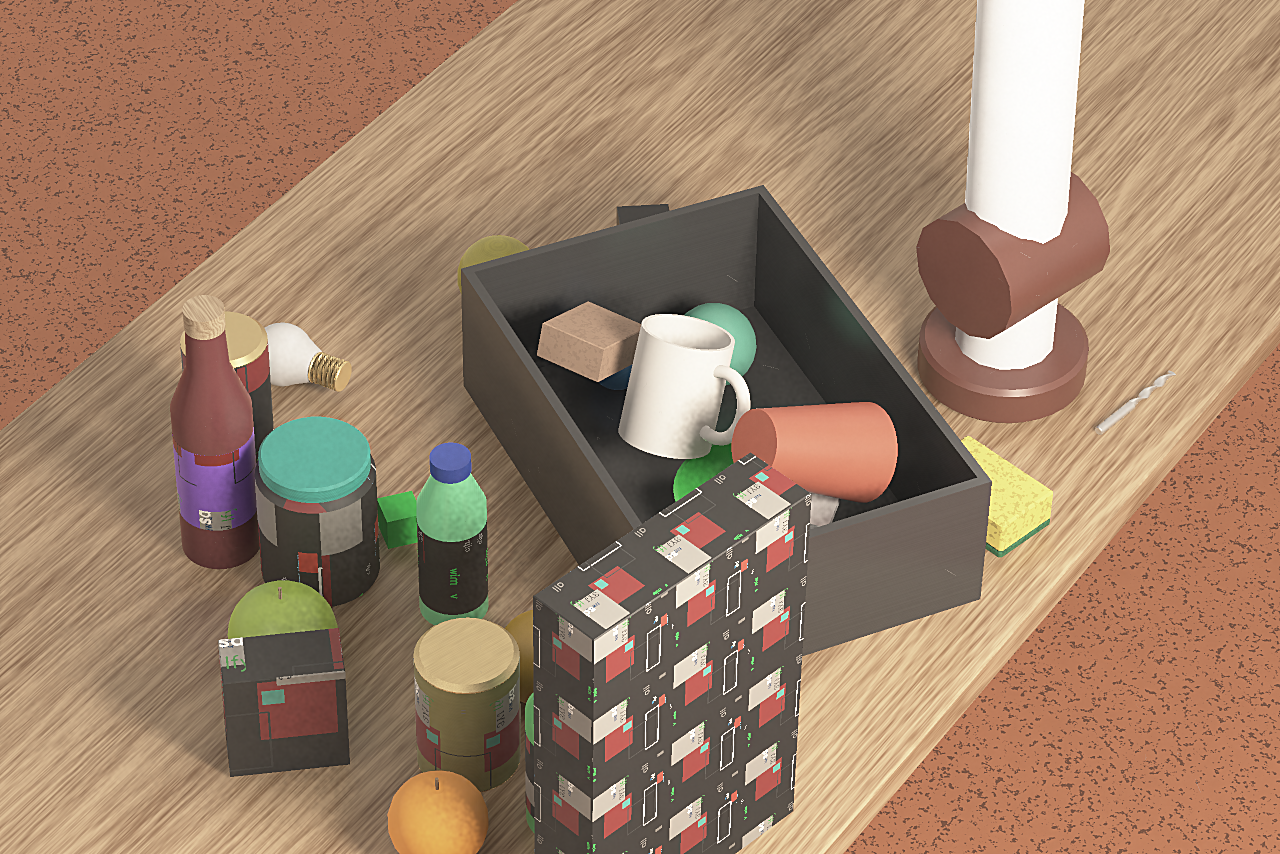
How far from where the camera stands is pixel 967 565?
291.2cm

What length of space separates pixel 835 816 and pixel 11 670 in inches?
24.14

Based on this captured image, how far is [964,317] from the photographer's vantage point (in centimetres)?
304.9

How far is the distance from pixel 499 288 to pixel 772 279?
22.9 centimetres

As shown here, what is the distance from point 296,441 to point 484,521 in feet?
0.498

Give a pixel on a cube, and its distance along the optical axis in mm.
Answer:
(398, 519), 2960 mm

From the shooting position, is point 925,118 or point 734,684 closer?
point 734,684

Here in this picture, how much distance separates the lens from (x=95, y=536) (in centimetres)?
298.2

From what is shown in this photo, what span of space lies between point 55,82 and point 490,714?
2.135 metres

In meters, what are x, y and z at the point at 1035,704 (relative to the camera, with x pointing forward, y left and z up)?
(3.944, -0.397, -0.278)

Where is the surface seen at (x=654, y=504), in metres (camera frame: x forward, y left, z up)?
(3.012, -0.011, -0.059)

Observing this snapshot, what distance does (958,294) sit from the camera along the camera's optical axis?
3.041 m

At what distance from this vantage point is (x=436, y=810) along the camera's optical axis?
8.839ft

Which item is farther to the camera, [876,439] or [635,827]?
[876,439]

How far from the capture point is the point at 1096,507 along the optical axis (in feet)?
9.911

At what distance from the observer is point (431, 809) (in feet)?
8.840

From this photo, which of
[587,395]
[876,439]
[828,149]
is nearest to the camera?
[876,439]

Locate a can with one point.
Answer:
(468,701)

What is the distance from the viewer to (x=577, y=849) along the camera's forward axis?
103.00 inches
